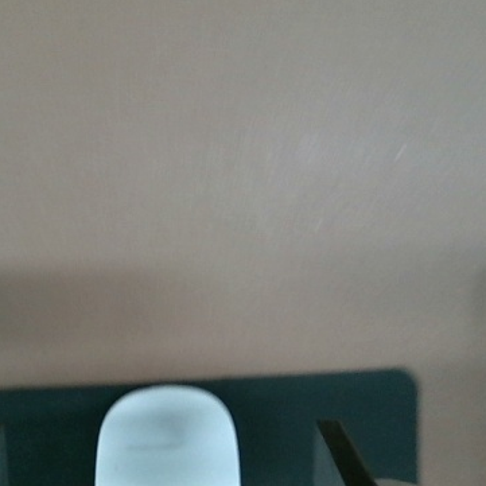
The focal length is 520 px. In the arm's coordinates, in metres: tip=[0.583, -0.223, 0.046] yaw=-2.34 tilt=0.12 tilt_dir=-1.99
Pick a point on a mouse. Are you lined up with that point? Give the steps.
Mouse: at (168, 471)
Where the gripper would land: (155, 374)
Gap right in the image ≈ 0.003 m
Gap up in the image ≈ -0.032 m
Image right, in the arm's axes = (cos(yaw), sin(yaw)) = (cos(-2.34), sin(-2.34)) = (-0.696, -0.718)
Image up, in the arm's axes = (-sin(yaw), cos(yaw)) = (0.718, -0.696)
Move = gap right × image right + gap up × image up = 0.003 × (-0.696, -0.718) + (-0.032) × (0.718, -0.696) = (-0.025, 0.020) m
New position = tip + move = (0.583, -0.223) + (-0.025, 0.020) = (0.558, -0.203) m
Length of the move = √((-0.025)² + 0.020²) = 0.032 m
Lined up (within 0.02 m)? 0.032 ≥ 0.02, so no
